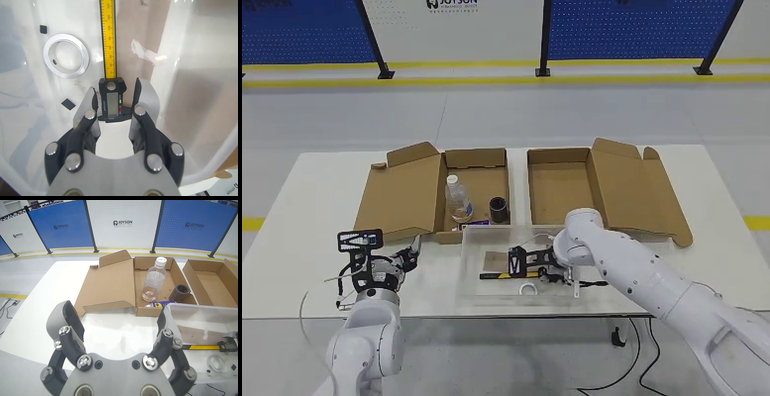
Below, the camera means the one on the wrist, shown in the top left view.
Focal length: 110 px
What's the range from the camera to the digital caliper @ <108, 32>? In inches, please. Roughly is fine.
About 4 inches
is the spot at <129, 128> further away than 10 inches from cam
No
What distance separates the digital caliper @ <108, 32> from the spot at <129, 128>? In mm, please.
About 160 millimetres
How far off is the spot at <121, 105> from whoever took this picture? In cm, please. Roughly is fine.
About 15 centimetres
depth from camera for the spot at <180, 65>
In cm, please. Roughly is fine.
About 15 centimetres
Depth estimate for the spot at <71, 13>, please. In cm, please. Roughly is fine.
About 10 centimetres
